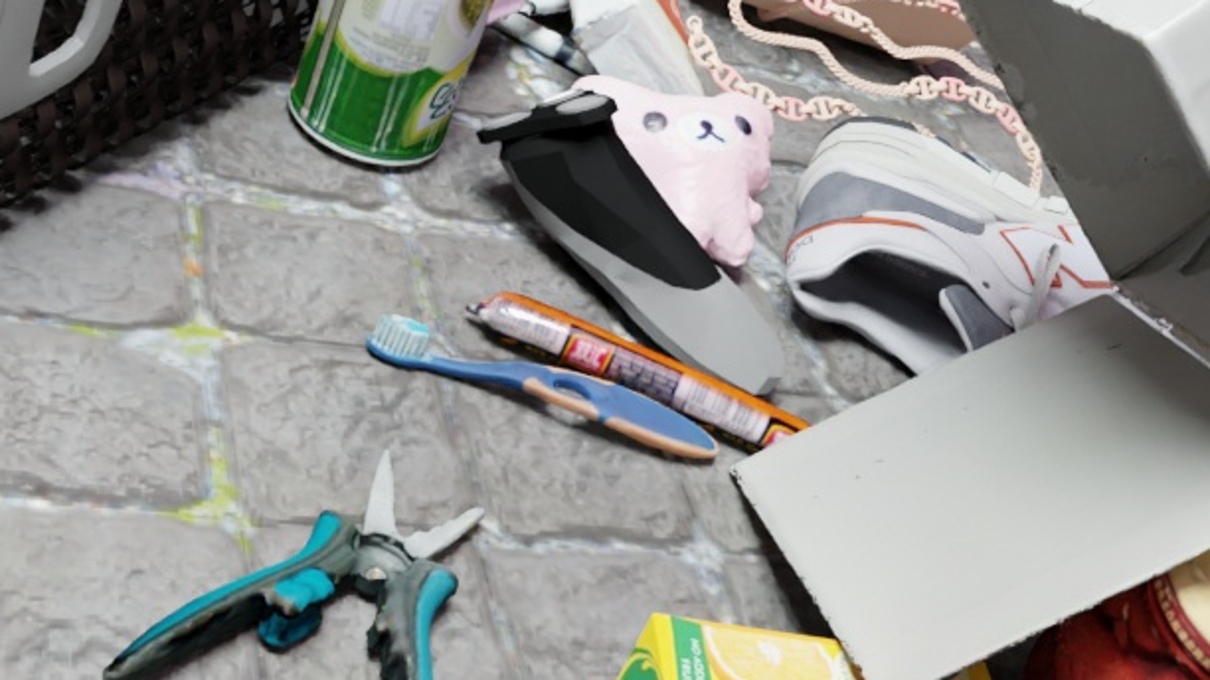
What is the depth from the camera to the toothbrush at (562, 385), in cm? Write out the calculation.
Edge pixels: (369, 332), (717, 444)
True span parallel to the image plane ≈ 13.3 cm
Span in pixels = √((717 - 369)² + (444 - 332)²) = 366 px
Focal length ≈ 1810 px
Distance from the camera = focal length · true span / span in pixels = 1810 · 13.3 / 366 = 65.8 cm
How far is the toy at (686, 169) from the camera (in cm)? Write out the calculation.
Edge pixels: (582, 77), (745, 266)
True span parallel to the image plane ≈ 10.8 cm
Span in pixels = √((745 - 582)² + (266 - 77)²) = 250 px
Distance from the camera = focal length · true span / span in pixels = 1810 · 10.8 / 250 = 78.2 cm
